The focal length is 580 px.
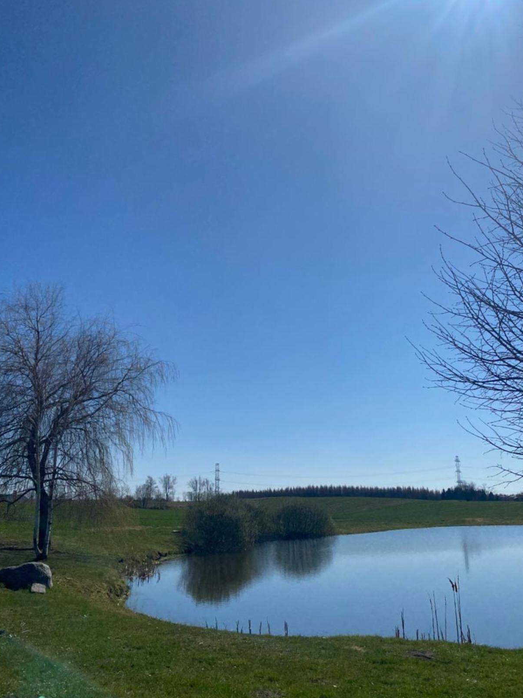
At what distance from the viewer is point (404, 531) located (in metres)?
57.1

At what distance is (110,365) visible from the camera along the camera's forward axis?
73.1 ft

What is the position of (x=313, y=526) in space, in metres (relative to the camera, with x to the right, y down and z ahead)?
(4.75, 16.08, 52.85)

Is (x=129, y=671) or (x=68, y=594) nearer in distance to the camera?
(x=129, y=671)

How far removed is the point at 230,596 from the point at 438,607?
333 inches

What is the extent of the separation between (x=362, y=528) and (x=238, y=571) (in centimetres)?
3146

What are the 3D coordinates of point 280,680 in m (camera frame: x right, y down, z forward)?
(0.30, 5.10, 9.04)

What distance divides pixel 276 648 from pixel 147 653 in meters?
2.50

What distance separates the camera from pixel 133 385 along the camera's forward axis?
22.6 metres

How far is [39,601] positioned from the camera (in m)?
14.9

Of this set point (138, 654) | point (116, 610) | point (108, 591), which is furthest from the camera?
point (108, 591)

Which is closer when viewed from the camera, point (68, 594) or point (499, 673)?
point (499, 673)

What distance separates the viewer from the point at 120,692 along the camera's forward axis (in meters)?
8.14

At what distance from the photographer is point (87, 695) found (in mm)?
7939

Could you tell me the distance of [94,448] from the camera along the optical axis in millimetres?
21401

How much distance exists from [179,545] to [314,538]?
16374mm

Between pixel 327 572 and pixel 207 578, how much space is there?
6045 mm

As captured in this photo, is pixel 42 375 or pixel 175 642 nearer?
pixel 175 642

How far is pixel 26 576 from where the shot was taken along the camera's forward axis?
16413 millimetres

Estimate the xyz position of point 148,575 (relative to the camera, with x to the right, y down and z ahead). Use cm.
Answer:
(-561, 1125, 2924)

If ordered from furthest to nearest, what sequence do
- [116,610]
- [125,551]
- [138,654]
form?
[125,551] → [116,610] → [138,654]

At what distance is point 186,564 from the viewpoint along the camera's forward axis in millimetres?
33883

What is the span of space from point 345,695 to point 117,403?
1550 centimetres
